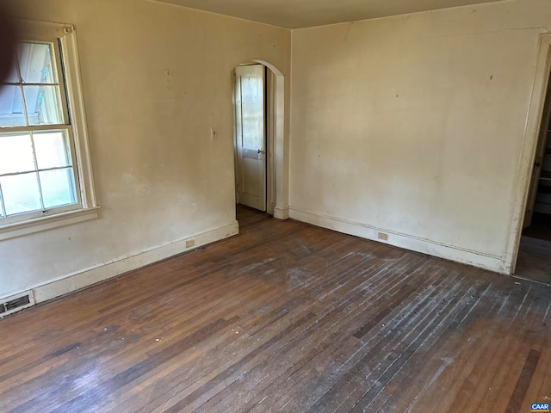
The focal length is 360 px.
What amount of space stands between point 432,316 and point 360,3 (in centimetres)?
277

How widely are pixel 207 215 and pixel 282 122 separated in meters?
1.68

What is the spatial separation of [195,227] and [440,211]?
2.68 metres

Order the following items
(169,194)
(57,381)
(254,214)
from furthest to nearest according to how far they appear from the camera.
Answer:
(254,214) > (169,194) > (57,381)

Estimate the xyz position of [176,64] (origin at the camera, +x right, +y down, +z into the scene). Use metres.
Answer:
(-0.97, -1.38, 3.52)

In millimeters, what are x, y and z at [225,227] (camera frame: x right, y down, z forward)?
(-616, 258, 4402)

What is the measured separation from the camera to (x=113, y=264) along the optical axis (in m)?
3.42

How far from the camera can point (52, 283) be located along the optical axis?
3.04 metres

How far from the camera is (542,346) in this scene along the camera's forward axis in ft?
8.07

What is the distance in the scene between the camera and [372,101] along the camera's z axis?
4090mm

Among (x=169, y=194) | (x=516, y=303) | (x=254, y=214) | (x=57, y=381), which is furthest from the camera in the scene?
(x=254, y=214)

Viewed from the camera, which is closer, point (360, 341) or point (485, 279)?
point (360, 341)

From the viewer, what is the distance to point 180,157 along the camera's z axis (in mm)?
3752

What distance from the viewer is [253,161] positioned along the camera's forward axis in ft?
17.9

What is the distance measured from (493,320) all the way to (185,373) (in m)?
2.31

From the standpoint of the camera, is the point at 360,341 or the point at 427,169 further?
the point at 427,169

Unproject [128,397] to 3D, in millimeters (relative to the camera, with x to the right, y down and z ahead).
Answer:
(-832, 1086, 2041)

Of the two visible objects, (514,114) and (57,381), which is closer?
(57,381)

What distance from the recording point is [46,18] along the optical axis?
2.67 metres

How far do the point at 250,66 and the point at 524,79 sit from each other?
10.7 feet

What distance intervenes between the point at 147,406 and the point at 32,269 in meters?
1.70

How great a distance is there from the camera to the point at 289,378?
7.15 ft

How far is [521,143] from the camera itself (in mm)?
3201
